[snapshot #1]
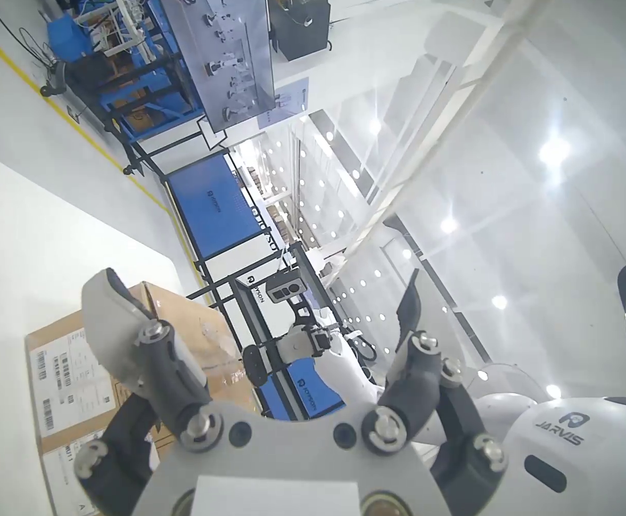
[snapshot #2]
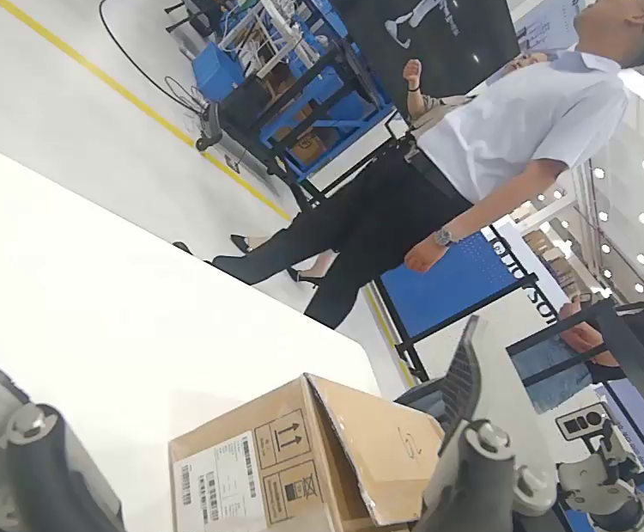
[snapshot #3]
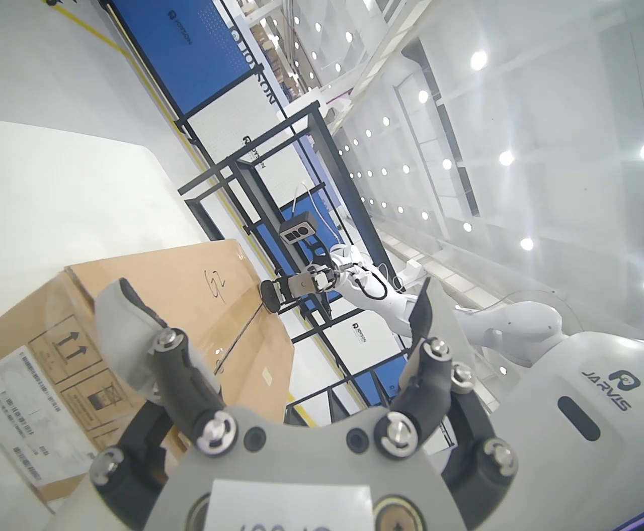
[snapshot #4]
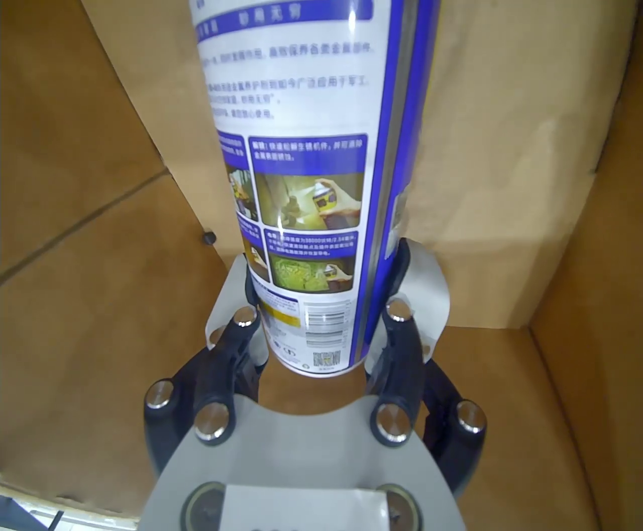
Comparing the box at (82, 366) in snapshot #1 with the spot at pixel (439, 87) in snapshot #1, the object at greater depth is the spot at pixel (439, 87) in snapshot #1.
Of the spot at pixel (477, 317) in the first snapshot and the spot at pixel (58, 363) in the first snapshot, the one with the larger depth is the spot at pixel (477, 317) in the first snapshot.
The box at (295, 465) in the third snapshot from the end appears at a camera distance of 0.28 meters.
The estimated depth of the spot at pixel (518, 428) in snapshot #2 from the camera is 0.09 meters.
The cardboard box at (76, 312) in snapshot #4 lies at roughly 0.11 meters from the camera.
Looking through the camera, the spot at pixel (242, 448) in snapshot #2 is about 0.31 meters away.
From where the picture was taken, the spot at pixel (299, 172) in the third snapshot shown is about 2.88 meters away.
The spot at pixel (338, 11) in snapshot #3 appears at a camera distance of 3.94 meters.
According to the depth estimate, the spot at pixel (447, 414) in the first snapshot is 0.08 meters from the camera.
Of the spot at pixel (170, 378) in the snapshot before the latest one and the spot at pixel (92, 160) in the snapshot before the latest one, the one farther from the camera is the spot at pixel (92, 160) in the snapshot before the latest one.
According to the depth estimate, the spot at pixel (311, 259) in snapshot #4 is 0.07 meters from the camera.
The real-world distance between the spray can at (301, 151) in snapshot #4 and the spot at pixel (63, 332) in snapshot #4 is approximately 0.13 meters.
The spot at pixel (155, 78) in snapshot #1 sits 2.32 meters from the camera.
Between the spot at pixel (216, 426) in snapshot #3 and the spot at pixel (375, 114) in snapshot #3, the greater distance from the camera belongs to the spot at pixel (375, 114) in snapshot #3.
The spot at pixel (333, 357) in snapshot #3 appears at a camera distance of 3.62 meters.
